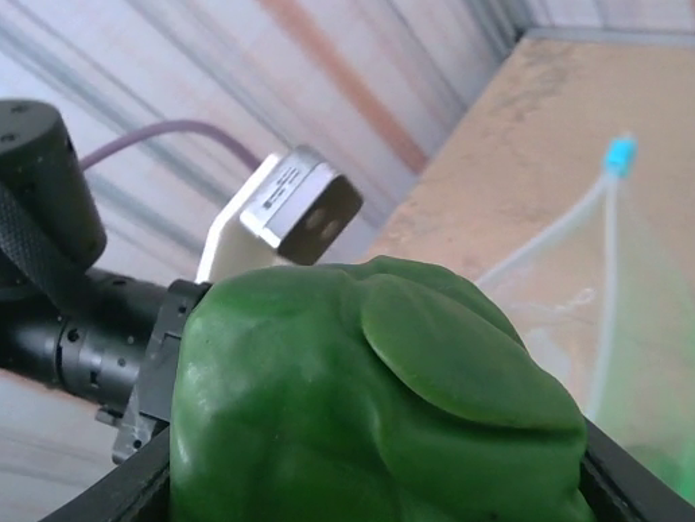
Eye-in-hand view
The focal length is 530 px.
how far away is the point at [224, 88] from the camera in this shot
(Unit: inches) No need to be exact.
25
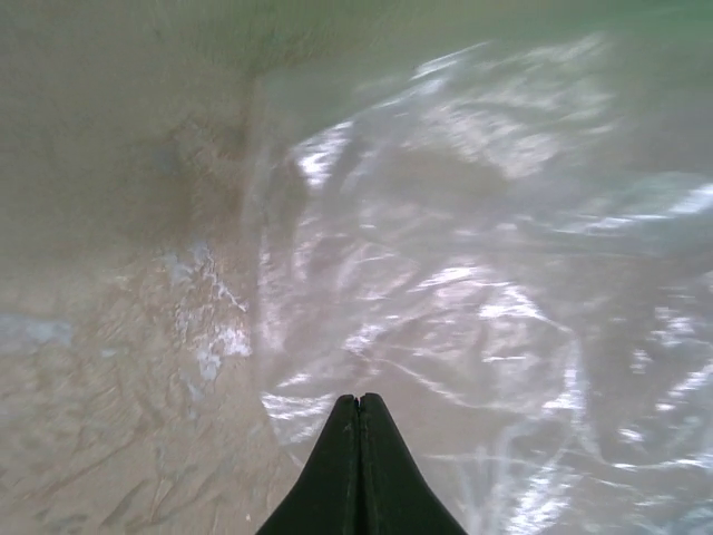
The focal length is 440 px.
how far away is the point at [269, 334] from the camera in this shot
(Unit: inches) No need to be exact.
6
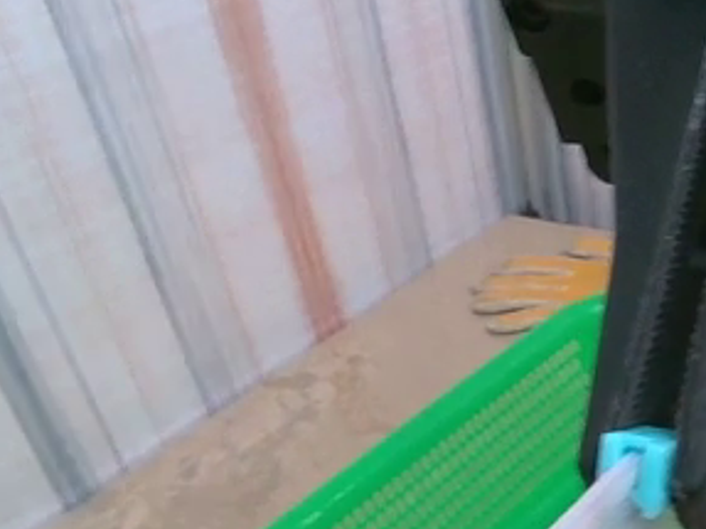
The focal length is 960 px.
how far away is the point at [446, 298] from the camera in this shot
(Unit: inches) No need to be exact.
34
